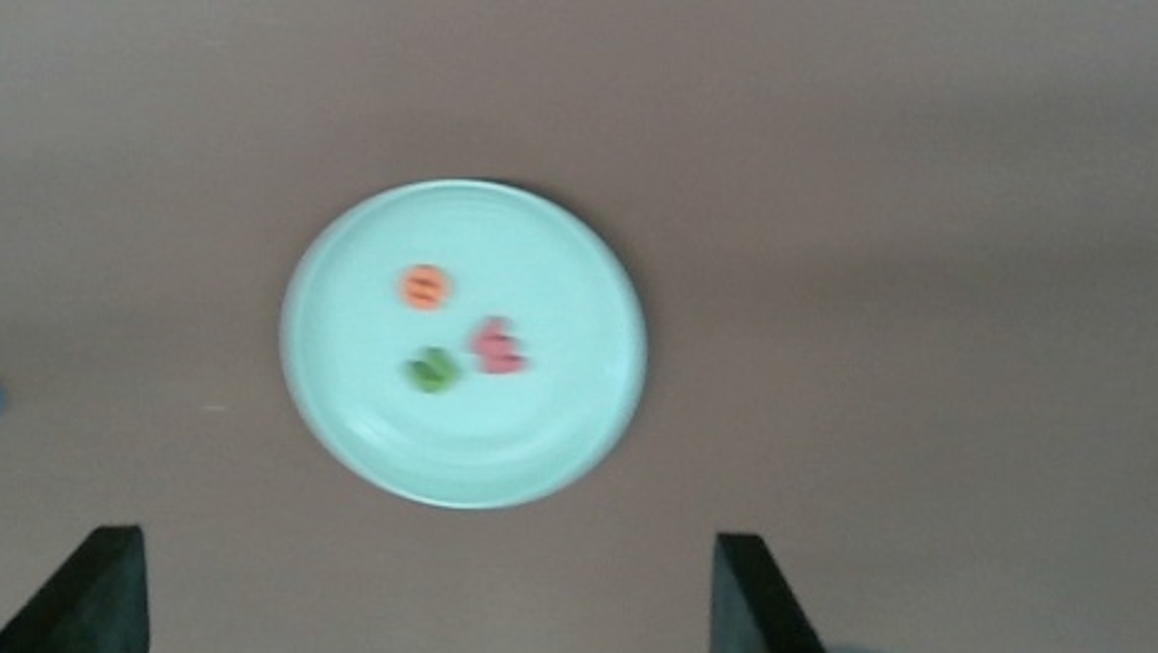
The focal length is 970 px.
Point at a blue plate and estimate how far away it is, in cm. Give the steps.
Position in the image: (459, 330)
Edge pixels: (282, 343), (643, 343)
Apparent size = 643 - 282 = 361 px
Actual size ~ 20.4 cm
Depth = focal length * actual size / apparent size = 970 * 20.4 / 361 = 54.8 cm
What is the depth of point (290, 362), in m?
0.584
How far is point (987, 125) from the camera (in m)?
0.512
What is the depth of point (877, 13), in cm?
50.3
